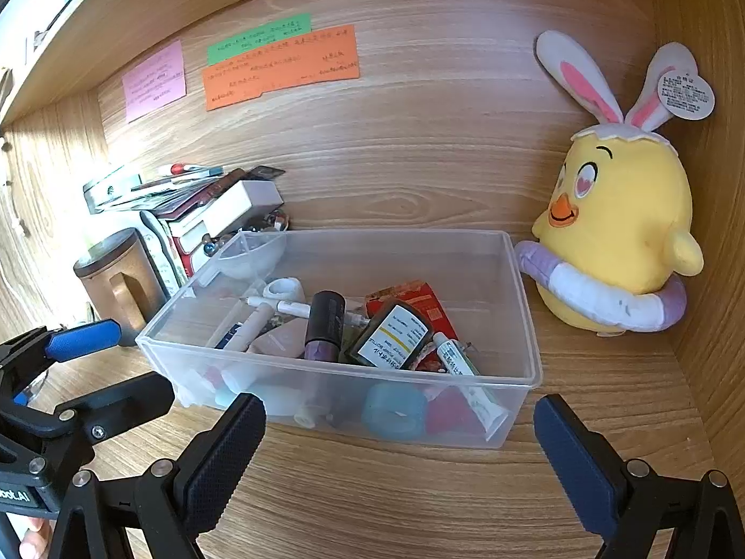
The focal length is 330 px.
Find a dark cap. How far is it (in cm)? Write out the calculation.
Pixel: (328, 305)
Endpoints: (309, 316), (343, 321)
Apparent size = √((343 − 309)² + (321 − 316)²) = 34 px
Real size ≈ 2.5 cm
Distance = focal length × real size ÷ apparent size = 330 × 2.5 ÷ 34 = 24.3 cm
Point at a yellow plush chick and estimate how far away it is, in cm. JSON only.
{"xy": [613, 230], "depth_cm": 18.6}
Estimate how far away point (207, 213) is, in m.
0.321
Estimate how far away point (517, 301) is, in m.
0.194
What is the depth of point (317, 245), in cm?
29.3
